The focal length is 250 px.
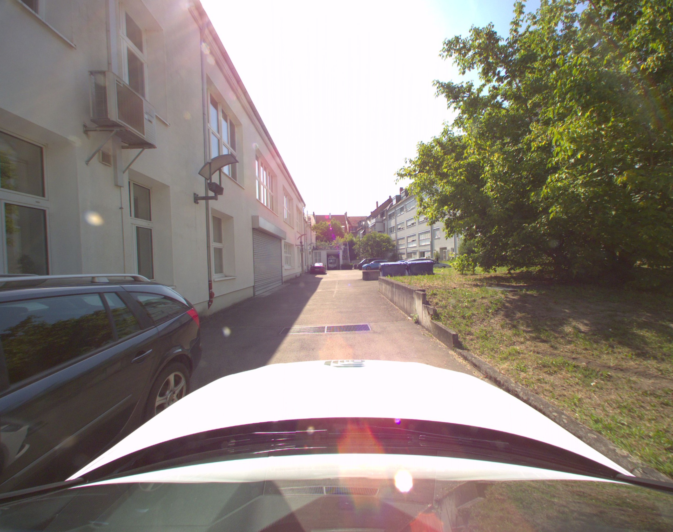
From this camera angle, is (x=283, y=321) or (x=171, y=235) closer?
(x=171, y=235)

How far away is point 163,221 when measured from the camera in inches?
226

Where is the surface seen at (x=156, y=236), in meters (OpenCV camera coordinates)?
(-4.24, -0.64, 5.77)

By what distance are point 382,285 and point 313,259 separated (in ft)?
124

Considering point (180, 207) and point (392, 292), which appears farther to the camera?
point (392, 292)

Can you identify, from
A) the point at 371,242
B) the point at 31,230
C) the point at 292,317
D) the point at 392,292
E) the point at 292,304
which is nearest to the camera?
the point at 31,230

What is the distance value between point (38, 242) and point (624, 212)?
9414mm

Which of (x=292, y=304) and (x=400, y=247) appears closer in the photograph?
(x=292, y=304)

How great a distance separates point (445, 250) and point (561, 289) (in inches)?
1194

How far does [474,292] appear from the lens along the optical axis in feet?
19.5

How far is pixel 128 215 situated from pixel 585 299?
8.42 metres

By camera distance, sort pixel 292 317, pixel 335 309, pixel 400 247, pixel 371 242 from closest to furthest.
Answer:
pixel 292 317
pixel 335 309
pixel 400 247
pixel 371 242

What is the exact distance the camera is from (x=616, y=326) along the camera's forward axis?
3.61 meters

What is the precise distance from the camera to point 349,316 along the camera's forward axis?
7.16 m

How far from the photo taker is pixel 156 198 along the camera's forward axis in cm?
577

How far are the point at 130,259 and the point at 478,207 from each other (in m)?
8.05

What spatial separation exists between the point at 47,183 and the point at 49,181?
56 millimetres

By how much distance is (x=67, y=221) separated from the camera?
372cm

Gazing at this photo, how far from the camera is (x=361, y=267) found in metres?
41.7

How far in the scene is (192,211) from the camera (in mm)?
6618

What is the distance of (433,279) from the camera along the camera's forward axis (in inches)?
353

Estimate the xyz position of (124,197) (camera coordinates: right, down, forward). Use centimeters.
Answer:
(-384, -116, 446)

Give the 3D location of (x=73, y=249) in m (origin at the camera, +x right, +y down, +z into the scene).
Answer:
(-3.96, -0.22, 3.72)
